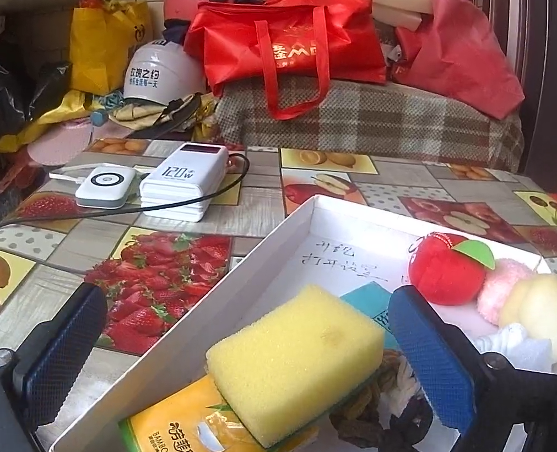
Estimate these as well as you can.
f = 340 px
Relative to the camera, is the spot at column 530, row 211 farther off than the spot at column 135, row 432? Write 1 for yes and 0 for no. 1
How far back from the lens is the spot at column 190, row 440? 4.4 in
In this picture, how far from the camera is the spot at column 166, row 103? 27.9 in
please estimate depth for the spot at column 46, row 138 26.9 in
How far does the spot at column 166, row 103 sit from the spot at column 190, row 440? 28.9 in
